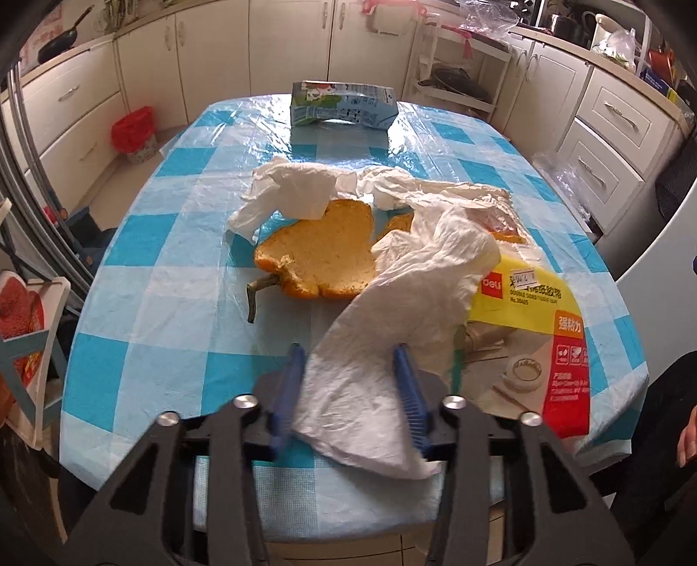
Estimate the camera's range to the surface at (301, 180).
A. 0.138 meters
B. 0.227 meters
C. 0.083 meters
A

How far is the surface at (220, 327) from where the picture was taken?
A. 0.221 meters
B. 0.134 meters
B

Compared with the surface at (279, 359), is the surface at (272, 137) farther from the camera?
A. Yes
B. No
A

